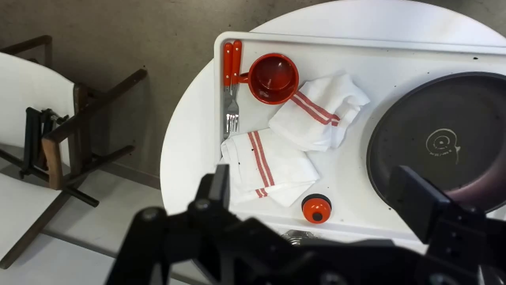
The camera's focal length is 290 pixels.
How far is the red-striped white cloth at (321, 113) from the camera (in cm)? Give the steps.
True size ≈ 15.6 cm
Opposite edges: (293, 142), (353, 83)
Apparent size = sqrt((353 - 293)^2 + (142 - 83)^2) = 84 px
Depth = focal length * true size / apparent size = 290 * 15.6 / 84 = 53.9 cm
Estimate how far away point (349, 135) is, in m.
0.626
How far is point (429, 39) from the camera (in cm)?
51.7
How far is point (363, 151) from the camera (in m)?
0.636
